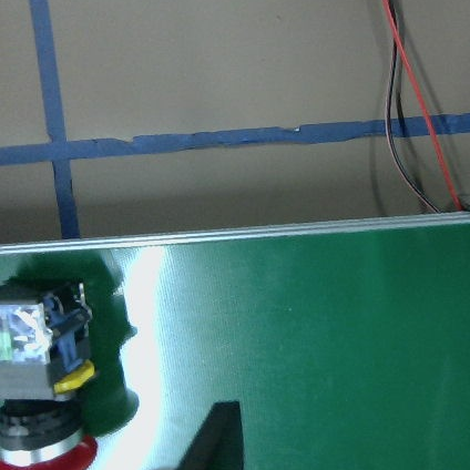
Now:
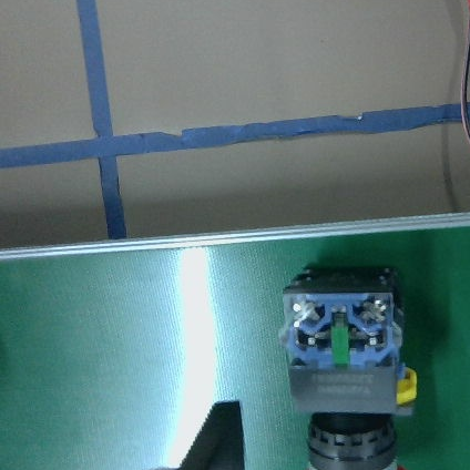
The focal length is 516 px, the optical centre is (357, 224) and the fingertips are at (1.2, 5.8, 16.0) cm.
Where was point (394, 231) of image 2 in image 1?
[325, 234]
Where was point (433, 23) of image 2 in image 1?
[362, 48]
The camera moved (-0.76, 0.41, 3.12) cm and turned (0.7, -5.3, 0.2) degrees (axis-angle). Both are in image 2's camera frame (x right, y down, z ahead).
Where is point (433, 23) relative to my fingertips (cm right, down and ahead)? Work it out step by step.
Same point in image 1: (362, 48)
Lens distortion: small
With the camera's turn undone = (362, 48) rotated by (-0.7, 5.3, -0.2) degrees = (409, 54)
Parallax in y = 54 - 23 = 31 px
Pixels from centre = 54 - 224 = -170 px
Depth = (focal length * move down - pixels from centre * move ahead) / parallax = (516 * 0.41 - (-170) * 3.12) / 31 = (211.56 - (-530.4)) / 31 = 741.96 / 31 = 23.9 cm
Right of the camera = (x - centre x) * depth / focal length = (433 - 357) * 23.9 / 516 = 3.5 cm
Down from the camera = (y - centre y) * depth / focal length = (23 - 224) * 23.9 / 516 = -9.3 cm
Offset = (right, down, depth) - fingertips = (3.5, -9.3, 23.9) - (1.2, 5.8, 16.0) = (2.3, -15.1, 7.9) cm
Would closing now pinch that exact spot? no
